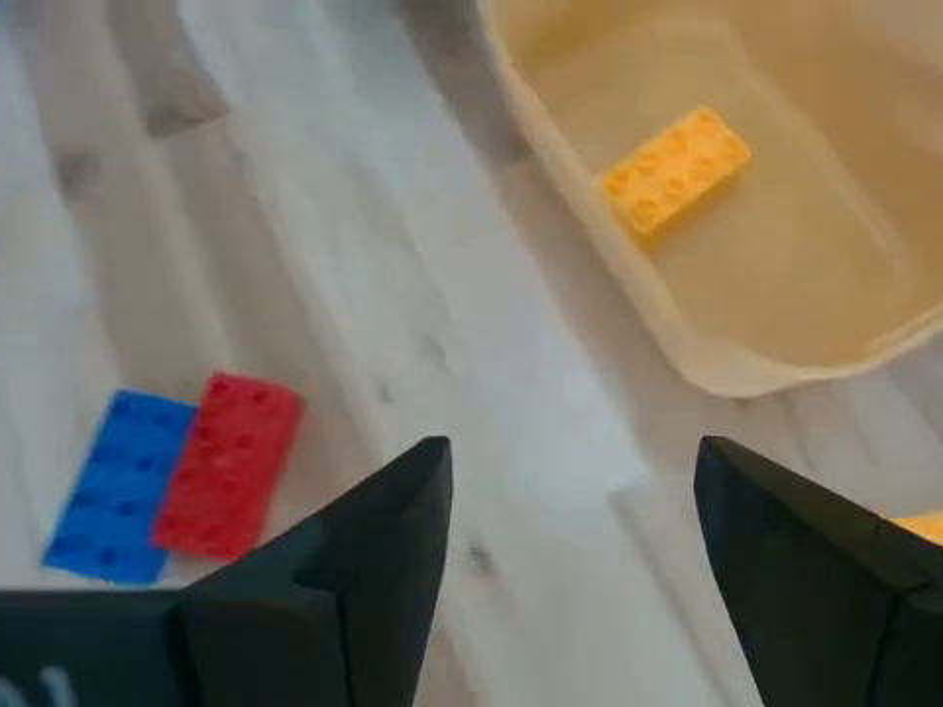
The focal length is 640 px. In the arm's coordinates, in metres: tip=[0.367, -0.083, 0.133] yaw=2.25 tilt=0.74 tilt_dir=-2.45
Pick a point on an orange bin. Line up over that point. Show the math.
Orange bin: at (804, 234)
Spot straight below the gripper: (550, 542)
Gap right in the image ≈ 0.112 m
Gap up in the image ≈ 0.129 m
Image right, in the arm's axes = (cos(yaw), sin(yaw)) = (cos(2.25), sin(2.25)) = (-0.628, 0.778)
Image up, in the arm's axes = (-sin(yaw), cos(yaw)) = (-0.778, -0.628)
Move = gap right × image right + gap up × image up = 0.112 × (-0.628, 0.778) + 0.129 × (-0.778, -0.628) = (-0.171, 0.006) m
Target = tip + move = (0.367, -0.083) + (-0.171, 0.006) = (0.196, -0.077) m
Distance to move = √((-0.171)² + 0.006²) = 0.171 m
Lined up before moving (within 0.02 m)? 0.171 ≥ 0.02, so no
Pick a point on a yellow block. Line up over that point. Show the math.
Yellow block: at (674, 171)
Spot straight below the gripper: (550, 542)
Gap right in the image ≈ 0.053 m
Gap up in the image ≈ 0.146 m
Image right, in the arm's axes = (cos(yaw), sin(yaw)) = (cos(2.25), sin(2.25)) = (-0.628, 0.778)
Image up, in the arm's axes = (-sin(yaw), cos(yaw)) = (-0.778, -0.628)
Move = gap right × image right + gap up × image up = 0.053 × (-0.628, 0.778) + 0.146 × (-0.778, -0.628) = (-0.147, -0.050) m
Target = tip + move = (0.367, -0.083) + (-0.147, -0.050) = (0.220, -0.133) m
Distance to move = √((-0.147)² + (-0.050)²) = 0.155 m
Lined up before moving (within 0.02 m)? 0.155 ≥ 0.02, so no
